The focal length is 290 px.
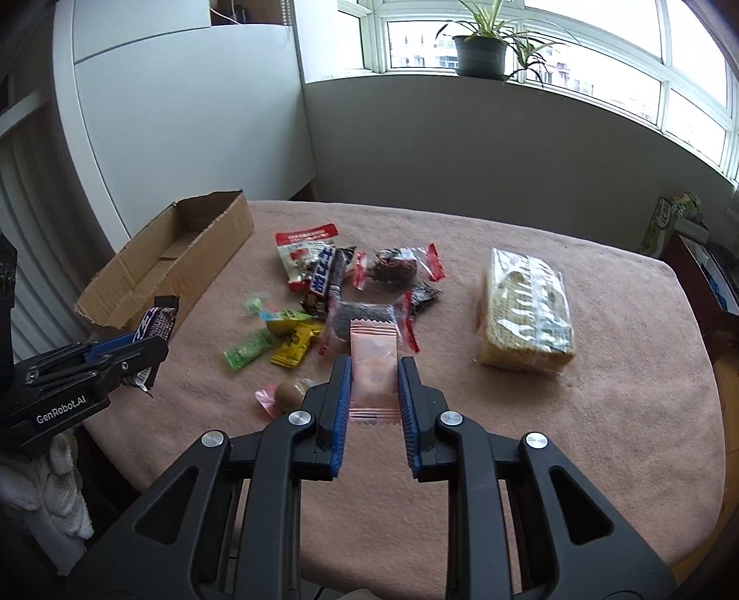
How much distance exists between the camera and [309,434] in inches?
2.87

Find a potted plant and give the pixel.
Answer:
[481, 50]

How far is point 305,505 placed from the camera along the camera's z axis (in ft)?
0.453

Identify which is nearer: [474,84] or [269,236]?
[269,236]

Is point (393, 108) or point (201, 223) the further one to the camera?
point (393, 108)

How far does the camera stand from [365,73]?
1.020 m

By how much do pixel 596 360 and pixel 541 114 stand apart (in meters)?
0.629

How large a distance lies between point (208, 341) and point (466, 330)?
23.8cm

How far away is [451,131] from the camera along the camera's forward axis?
0.626 m

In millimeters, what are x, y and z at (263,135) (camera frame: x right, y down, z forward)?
(-260, -377, 575)

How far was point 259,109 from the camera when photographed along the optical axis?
53.5cm

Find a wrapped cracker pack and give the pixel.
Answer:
[525, 313]

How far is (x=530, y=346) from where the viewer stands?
0.176m

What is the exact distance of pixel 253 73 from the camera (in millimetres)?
469

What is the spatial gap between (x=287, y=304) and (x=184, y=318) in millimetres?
124

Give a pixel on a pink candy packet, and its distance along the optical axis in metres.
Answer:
(372, 365), 0.121 metres

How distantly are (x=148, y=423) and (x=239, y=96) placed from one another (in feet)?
2.038

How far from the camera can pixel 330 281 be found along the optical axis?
0.261 meters

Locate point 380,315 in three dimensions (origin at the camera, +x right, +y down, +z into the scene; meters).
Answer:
(0.007, 0.018, 0.216)

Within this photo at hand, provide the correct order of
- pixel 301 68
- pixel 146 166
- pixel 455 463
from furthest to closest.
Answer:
pixel 301 68
pixel 146 166
pixel 455 463
